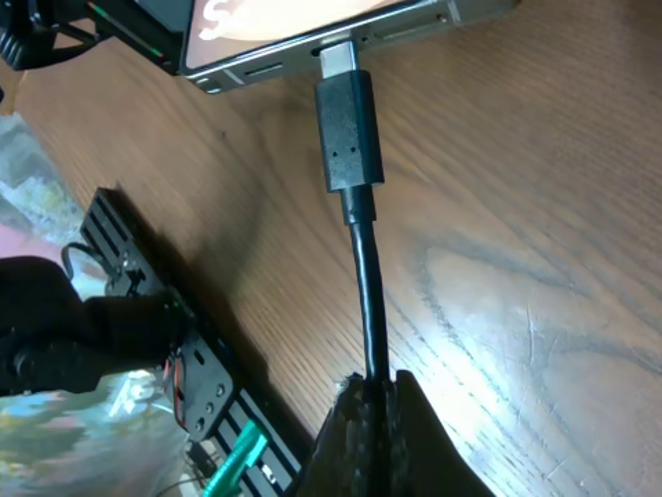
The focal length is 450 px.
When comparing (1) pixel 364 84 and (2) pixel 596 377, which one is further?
(2) pixel 596 377

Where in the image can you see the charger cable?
(370, 298)

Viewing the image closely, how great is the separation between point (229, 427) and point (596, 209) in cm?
30.3

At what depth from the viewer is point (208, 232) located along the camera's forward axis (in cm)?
42.1

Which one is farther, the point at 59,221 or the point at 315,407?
the point at 59,221

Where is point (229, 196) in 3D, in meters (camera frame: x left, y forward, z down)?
(0.090, 0.409, -0.046)

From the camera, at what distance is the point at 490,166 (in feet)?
0.880

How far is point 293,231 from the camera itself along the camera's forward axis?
1.179 ft

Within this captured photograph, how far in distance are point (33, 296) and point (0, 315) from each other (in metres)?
0.023

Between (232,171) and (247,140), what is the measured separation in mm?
32

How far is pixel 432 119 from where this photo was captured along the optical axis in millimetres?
295

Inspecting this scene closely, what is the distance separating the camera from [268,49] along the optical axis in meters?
0.096

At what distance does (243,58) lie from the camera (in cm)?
9.9

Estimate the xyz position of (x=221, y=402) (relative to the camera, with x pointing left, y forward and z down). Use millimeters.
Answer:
(84, 354, 119)

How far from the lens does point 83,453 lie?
1170mm

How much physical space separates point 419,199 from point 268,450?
8.40 inches

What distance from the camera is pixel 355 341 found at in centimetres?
31.5

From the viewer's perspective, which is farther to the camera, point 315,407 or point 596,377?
point 315,407
